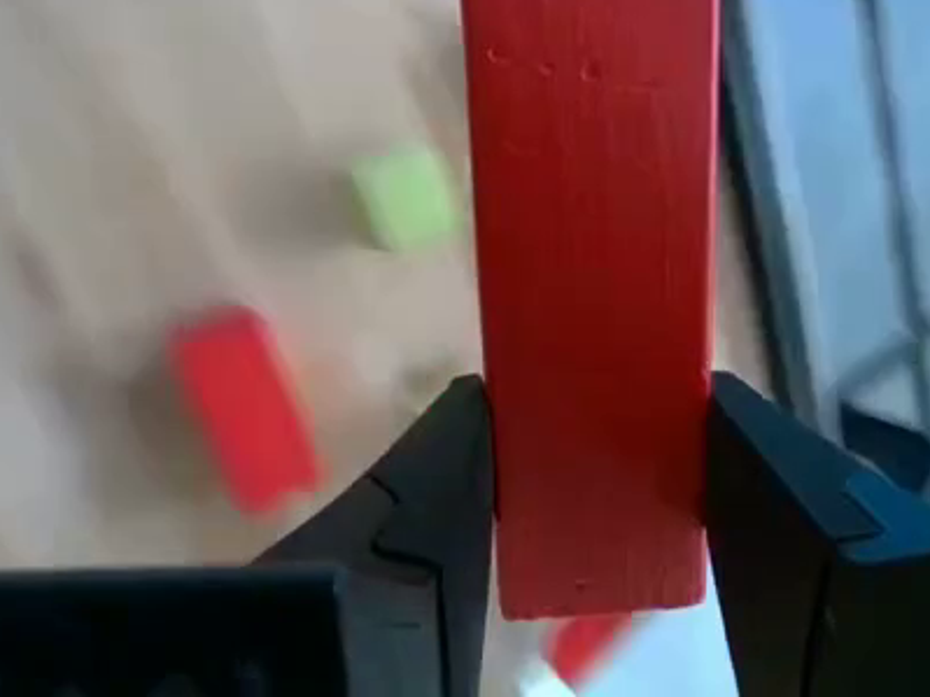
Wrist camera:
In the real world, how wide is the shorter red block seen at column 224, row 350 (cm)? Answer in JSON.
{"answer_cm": 3.1}
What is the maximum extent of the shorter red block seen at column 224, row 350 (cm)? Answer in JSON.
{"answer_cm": 6.8}
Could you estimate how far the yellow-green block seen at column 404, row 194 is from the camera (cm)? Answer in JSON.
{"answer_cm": 26.1}
